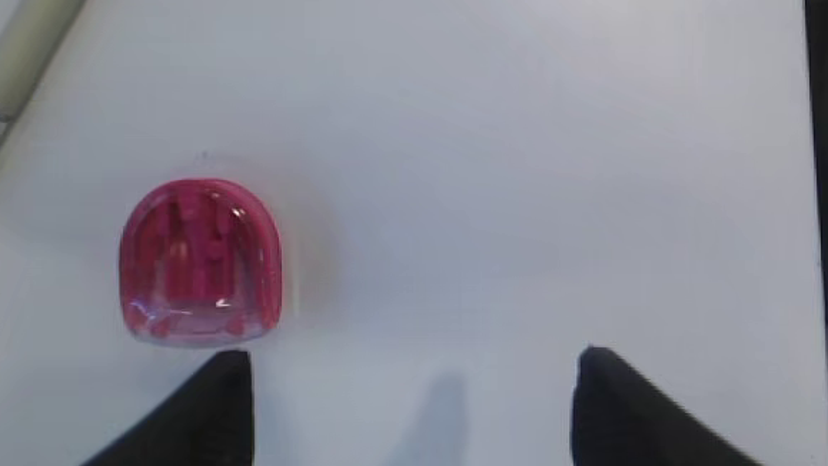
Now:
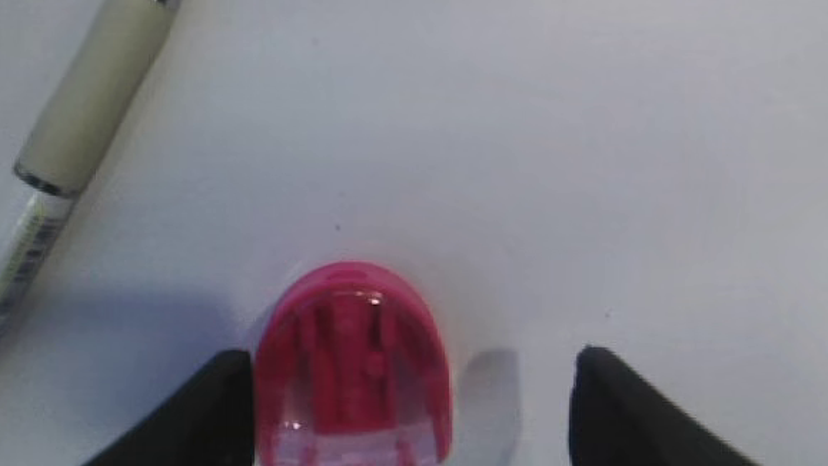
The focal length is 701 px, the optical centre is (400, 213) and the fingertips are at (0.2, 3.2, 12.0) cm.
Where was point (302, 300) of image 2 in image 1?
[159, 194]
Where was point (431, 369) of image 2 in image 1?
[263, 259]
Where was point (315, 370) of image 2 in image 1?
[168, 252]
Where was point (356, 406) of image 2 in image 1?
[200, 283]
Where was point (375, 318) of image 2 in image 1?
[214, 211]
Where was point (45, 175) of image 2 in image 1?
out of view
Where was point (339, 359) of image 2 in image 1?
[188, 244]
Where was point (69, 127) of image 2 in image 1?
[5, 71]
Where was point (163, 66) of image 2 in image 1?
[79, 29]
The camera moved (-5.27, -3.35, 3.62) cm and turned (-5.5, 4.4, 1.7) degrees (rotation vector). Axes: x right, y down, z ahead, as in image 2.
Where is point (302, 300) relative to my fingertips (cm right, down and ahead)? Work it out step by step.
Match in image 1: (159, 194)
Lens distortion: small
Without the rotation = (159, 194) rotated by (5.5, -4.4, -1.7) degrees = (94, 133)
Disparity in x = 94 − 302 = -208 px
Pixels from centre = 94 − 400 = -306 px
Depth = (focal length × move right − pixels from centre × move ahead) / disparity = (701 × (-5.27) − (-306) × 3.62) / (-208) = (-3694.27 − (-1107.72)) / (-208) = -2586.55 / (-208) = 12.4 cm
Right of the camera = (x − centre x) × depth / focal length = (302 − 400) × 12.4 / 701 = -1.7 cm
Down from the camera = (y − centre y) × depth / focal length = (300 − 213) × 12.4 / 701 = 1.5 cm
From the fingertips = (right, down, depth) − fingertips = (-1.7, 1.5, 12.4) − (0.2, 3.2, 12.0) = (-1.9, -1.7, 0.4) cm
If I closed now, would that point be between the fingertips? maybe
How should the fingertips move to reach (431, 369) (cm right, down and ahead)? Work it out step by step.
Match in image 1: (263, 259)
Lens distortion: small
Without the rotation = (263, 259) rotated by (5.5, -4.4, -1.7) degrees = (207, 197)
Disparity in x = 207 − 431 = -224 px
Pixels from centre = 207 − 400 = -193 px
Depth = (focal length × move right − pixels from centre × move ahead) / disparity = (701 × (-5.27) − (-193) × 3.62) / (-224) = (-3694.27 − (-698.66)) / (-224) = -2995.61 / (-224) = 13.4 cm
Right of the camera = (x − centre x) × depth / focal length = (431 − 400) × 13.4 / 701 = 0.6 cm
Down from the camera = (y − centre y) × depth / focal length = (369 − 213) × 13.4 / 701 = 3.0 cm
From the fingertips = (right, down, depth) − fingertips = (0.6, 3.0, 13.4) − (0.2, 3.2, 12.0) = (0.4, -0.2, 1.4) cm
If I closed now, would that point be between the fingertips? maybe
